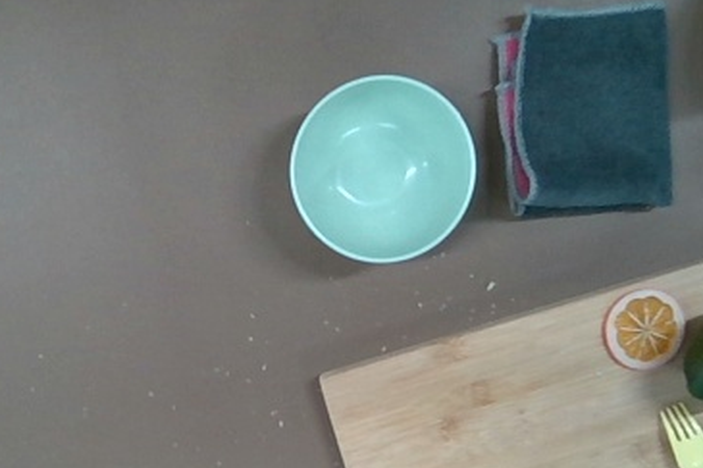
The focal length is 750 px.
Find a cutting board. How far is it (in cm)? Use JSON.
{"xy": [497, 443], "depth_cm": 54.6}
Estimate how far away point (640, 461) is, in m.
0.546
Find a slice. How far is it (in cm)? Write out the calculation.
Location: (644, 324)
Edges: (603, 329), (682, 329)
Apparent span = 682 - 603 = 79 px
Actual span ≈ 5.6 cm
Distance from the camera = focal length × actual span / apparent span = 750 × 5.6 / 79 = 53.2 cm
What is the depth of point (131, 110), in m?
0.533
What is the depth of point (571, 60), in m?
0.508
